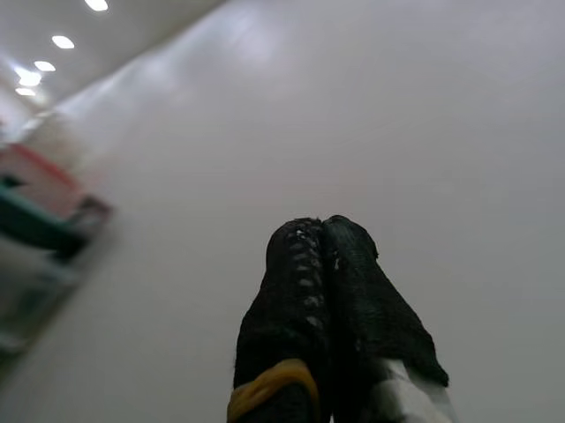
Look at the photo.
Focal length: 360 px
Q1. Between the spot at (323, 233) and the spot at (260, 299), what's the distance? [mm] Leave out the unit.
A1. 25

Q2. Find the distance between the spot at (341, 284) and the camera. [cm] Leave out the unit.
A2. 6.5

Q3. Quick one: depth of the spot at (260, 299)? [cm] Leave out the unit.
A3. 6.6

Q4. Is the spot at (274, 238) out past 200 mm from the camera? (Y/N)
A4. N

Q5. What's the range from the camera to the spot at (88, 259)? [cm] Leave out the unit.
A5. 74.3

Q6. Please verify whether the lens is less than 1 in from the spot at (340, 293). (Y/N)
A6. N

